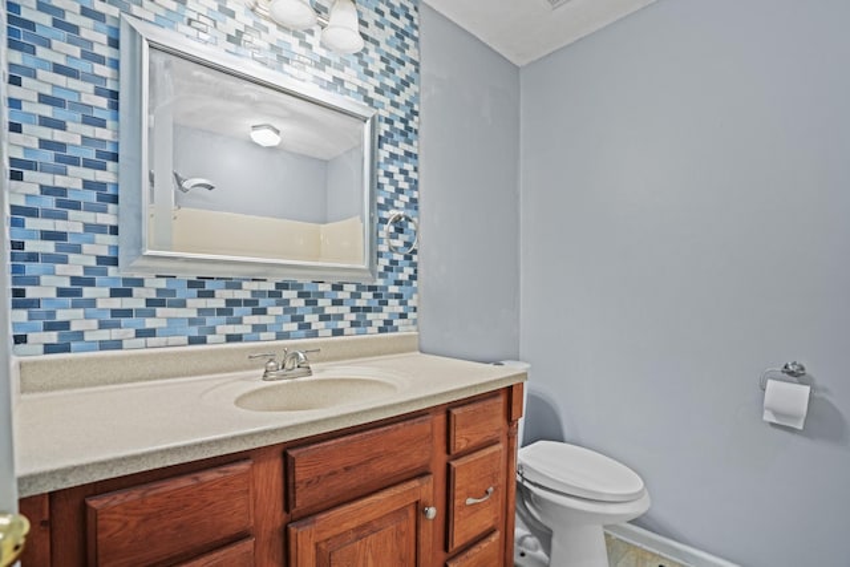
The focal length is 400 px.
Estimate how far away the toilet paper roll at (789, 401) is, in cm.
132.3
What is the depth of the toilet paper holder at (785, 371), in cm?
135.4
